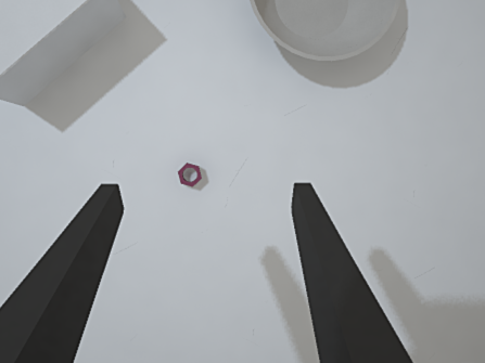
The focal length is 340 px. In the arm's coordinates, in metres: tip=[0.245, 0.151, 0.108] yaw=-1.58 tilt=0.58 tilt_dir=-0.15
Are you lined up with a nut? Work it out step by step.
Nut: at (189, 182)
Where the gripper would land: (204, 177)
Error right in the image ≈ -0.011 m
Error up in the image ≈ -0.003 m
Image right, in the arm's axes = (cos(yaw), sin(yaw)) = (cos(-1.58), sin(-1.58)) = (-0.009, -1.000)
Image up, in the arm's axes = (-sin(yaw), cos(yaw)) = (1.000, -0.009)
Move = error right × image right + error up × image up = -0.011 × (-0.009, -1.000) + (-0.003) × (1.000, -0.009) = (-0.003, 0.011) m
New position = tip + move = (0.245, 0.151) + (-0.003, 0.011) = (0.242, 0.162) m
Distance to move = √((-0.003)² + 0.011²) = 0.011 m
Lined up (within 0.02 m)? 0.011 < 0.02, so yes
